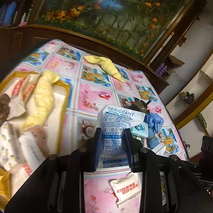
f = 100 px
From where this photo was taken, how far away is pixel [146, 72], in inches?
~56.6 inches
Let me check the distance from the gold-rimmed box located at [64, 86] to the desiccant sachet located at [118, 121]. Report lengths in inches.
~7.1 inches
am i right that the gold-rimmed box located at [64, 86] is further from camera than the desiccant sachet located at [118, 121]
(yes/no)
yes
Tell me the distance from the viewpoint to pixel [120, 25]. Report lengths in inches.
~38.8 inches
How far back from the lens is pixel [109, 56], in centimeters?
~122.0 centimeters
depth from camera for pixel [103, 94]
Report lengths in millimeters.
~350 millimeters
